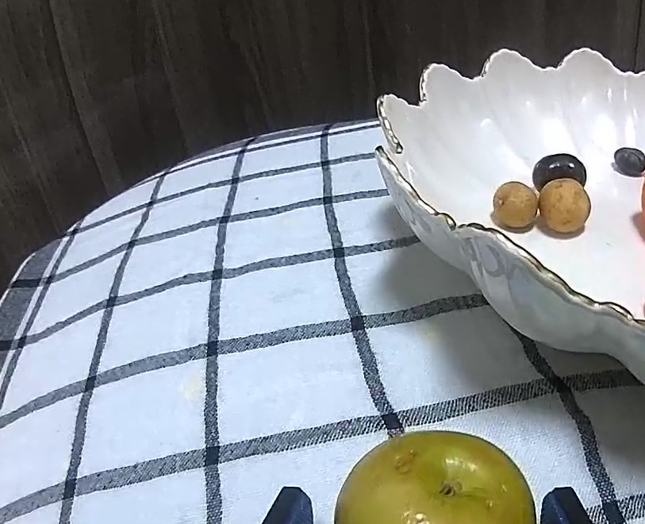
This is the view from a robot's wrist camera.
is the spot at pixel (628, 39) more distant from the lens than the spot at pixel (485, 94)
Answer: yes
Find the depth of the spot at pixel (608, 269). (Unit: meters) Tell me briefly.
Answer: About 0.188 m.
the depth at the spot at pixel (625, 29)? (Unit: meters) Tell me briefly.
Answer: Approximately 0.434 m.
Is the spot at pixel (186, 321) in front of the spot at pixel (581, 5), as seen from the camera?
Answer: yes
